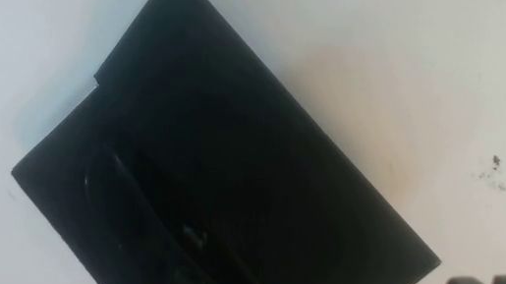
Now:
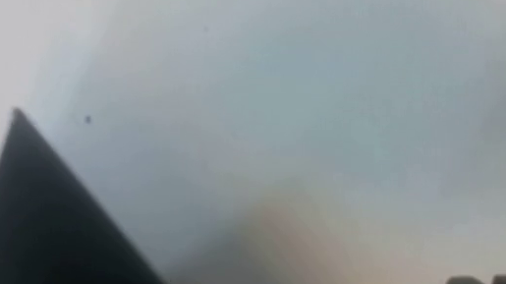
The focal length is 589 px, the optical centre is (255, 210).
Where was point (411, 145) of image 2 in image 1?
[405, 50]
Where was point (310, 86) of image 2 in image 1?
[346, 7]
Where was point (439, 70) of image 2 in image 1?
[427, 8]
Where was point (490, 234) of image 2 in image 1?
[444, 103]
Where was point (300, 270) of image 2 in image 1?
[326, 119]
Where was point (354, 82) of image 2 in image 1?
[375, 8]
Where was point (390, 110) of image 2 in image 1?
[395, 28]
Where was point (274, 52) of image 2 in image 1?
out of view
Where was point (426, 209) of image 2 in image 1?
[410, 88]
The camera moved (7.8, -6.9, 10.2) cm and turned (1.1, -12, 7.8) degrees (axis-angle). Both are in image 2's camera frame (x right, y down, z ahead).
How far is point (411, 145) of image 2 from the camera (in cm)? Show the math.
Match in image 1: (405, 50)
Lens distortion: small
With the camera's turn undone = (405, 50) rotated by (-1.1, 12, -7.8) degrees = (519, 21)
Shift in y = 21 − 145 = -124 px
Pixels from centre = 21 − 210 = -189 px
Depth = (focal length × move down − pixels from centre × move ahead) / shift = (589 × (-6.9) − (-189) × 10.2) / (-124) = (-4064.1 − (-1927.8)) / (-124) = -2136.3 / (-124) = 17.2 cm
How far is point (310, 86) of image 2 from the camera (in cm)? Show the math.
Match in image 1: (346, 7)
Lens distortion: small
With the camera's turn undone = (346, 7) rotated by (-1.1, 12, -7.8) degrees = (447, -10)
Shift in x = 447 − 310 = 137 px
Pixels from centre = 447 − 255 = 192 px
Depth = (focal length × move right − pixels from centre × move ahead) / shift = (589 × 7.8 − 192 × 10.2) / 137 = (4594.2 − 1958.4) / 137 = 2635.8 / 137 = 19.2 cm
